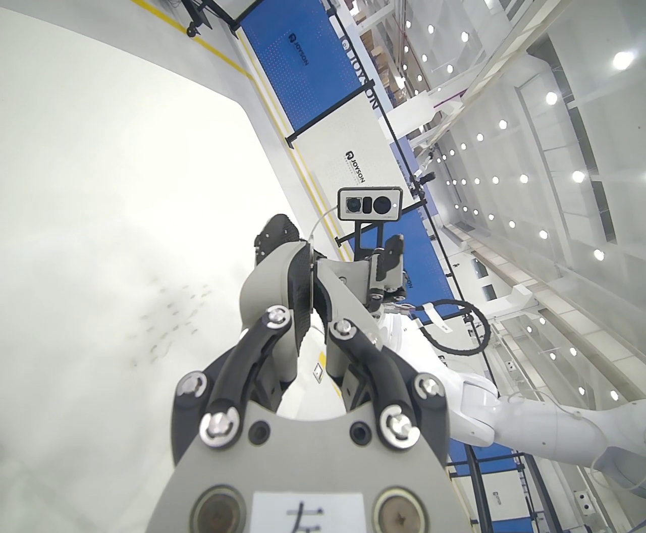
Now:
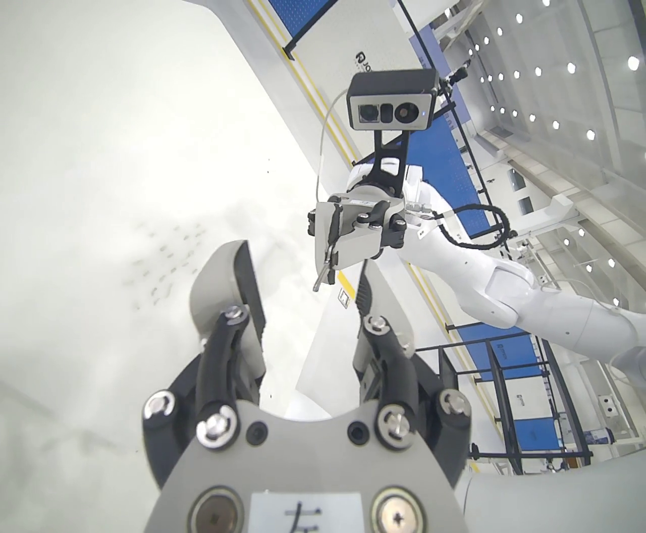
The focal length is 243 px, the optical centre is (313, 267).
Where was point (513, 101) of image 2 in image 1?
[474, 202]
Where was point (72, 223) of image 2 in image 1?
[92, 271]
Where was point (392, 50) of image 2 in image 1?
[376, 152]
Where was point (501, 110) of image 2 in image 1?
[464, 208]
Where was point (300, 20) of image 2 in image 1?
[303, 119]
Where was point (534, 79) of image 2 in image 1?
[492, 185]
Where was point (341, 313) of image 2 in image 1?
[318, 389]
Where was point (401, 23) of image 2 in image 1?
[384, 132]
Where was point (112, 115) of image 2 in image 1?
[149, 178]
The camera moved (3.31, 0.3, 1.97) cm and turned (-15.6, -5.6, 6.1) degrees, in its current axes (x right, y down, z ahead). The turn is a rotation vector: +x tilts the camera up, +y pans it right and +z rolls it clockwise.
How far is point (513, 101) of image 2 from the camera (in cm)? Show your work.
Match in image 1: (474, 202)
Lens distortion: too large to triangulate
Depth ≈ 588.3 cm
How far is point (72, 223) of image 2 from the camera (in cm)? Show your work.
Match in image 1: (92, 271)
Lens distortion: too large to triangulate
Depth ≈ 19.2 cm
